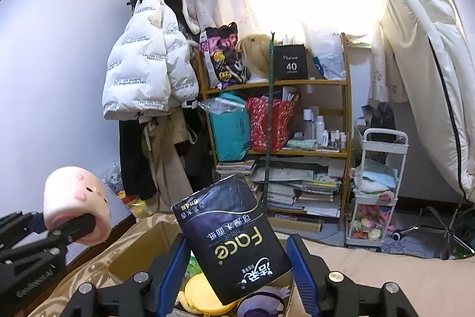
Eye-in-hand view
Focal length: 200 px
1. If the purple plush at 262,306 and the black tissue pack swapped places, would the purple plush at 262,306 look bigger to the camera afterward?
yes
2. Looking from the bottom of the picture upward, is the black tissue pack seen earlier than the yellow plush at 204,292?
no
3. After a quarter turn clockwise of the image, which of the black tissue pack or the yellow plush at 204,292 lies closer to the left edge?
the yellow plush
